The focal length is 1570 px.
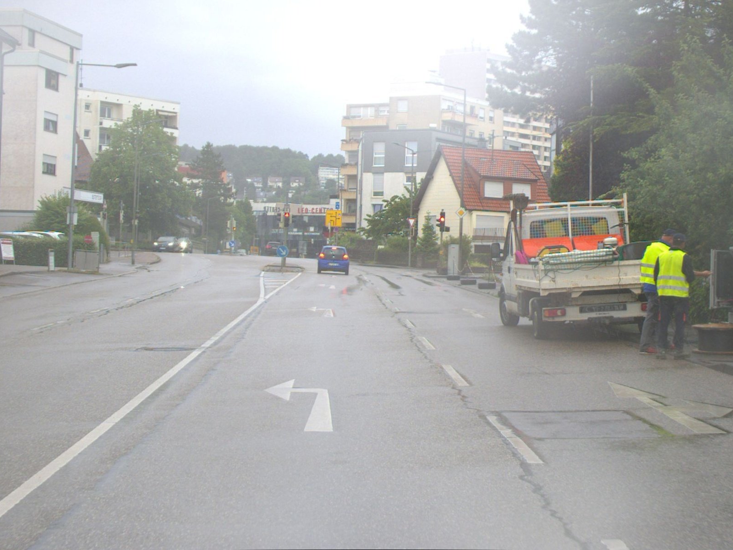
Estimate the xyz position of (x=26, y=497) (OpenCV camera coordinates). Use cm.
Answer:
(-205, 134, 948)

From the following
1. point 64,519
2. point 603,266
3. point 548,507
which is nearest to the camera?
point 64,519

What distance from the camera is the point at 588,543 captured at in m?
8.20

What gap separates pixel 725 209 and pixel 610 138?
16.6 metres

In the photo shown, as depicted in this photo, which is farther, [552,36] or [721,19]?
[552,36]

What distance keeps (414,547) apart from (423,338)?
17373mm

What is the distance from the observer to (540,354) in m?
22.2

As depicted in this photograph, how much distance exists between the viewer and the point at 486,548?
26.4 feet

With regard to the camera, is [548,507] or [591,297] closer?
[548,507]

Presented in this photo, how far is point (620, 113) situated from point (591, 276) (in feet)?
70.0

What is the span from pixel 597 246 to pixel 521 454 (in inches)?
613

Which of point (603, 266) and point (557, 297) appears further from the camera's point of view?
point (557, 297)

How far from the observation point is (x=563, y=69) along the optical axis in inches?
1934

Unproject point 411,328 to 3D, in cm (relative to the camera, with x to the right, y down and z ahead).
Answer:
(81, 95, 2822)

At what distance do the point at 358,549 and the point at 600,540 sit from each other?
4.28 feet

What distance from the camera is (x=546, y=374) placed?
18.9 m

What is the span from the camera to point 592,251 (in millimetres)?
27000

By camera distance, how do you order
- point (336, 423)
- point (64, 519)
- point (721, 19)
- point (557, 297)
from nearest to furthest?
point (64, 519) < point (336, 423) < point (557, 297) < point (721, 19)

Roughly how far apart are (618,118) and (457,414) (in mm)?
30482

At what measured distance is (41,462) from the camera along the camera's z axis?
36.0 ft

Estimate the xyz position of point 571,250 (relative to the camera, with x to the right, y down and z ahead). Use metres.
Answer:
(3.42, -0.40, 26.23)

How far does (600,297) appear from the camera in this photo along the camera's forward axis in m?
24.7

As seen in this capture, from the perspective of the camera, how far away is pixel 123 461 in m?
11.3
